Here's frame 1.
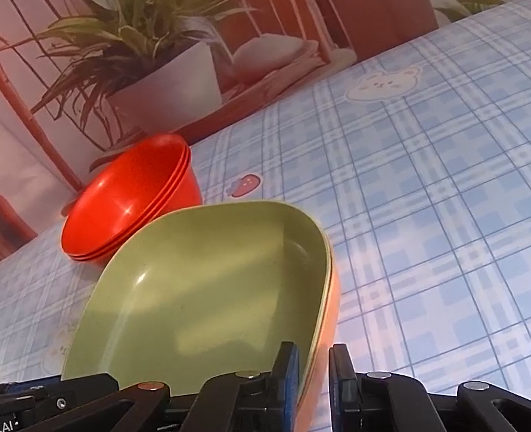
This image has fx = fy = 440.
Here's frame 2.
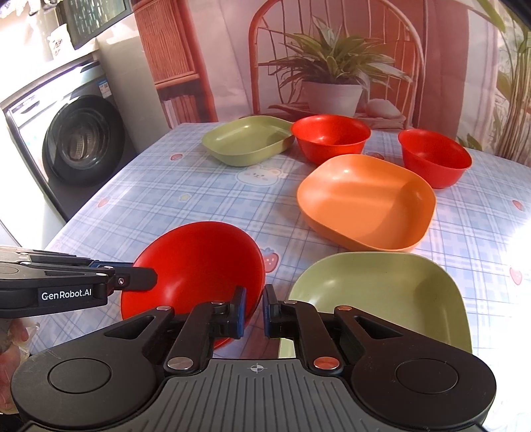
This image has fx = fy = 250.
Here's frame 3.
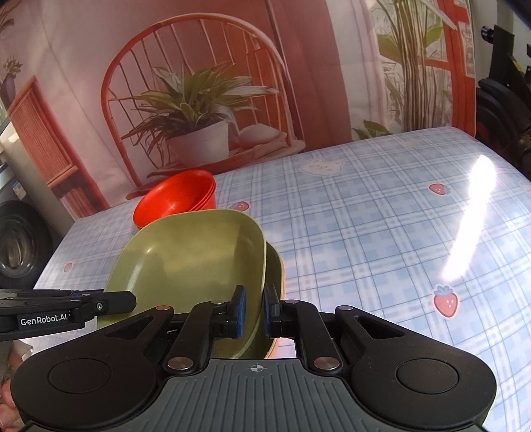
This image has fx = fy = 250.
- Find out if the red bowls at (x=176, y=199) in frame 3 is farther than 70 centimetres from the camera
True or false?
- False.
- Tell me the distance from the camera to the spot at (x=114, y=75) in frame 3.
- I'd estimate 37.8 centimetres.
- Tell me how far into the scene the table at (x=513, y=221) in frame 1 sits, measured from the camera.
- Roughly 19.2 centimetres.
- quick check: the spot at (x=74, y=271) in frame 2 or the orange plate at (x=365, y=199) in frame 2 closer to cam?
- The nearer one is the spot at (x=74, y=271) in frame 2.
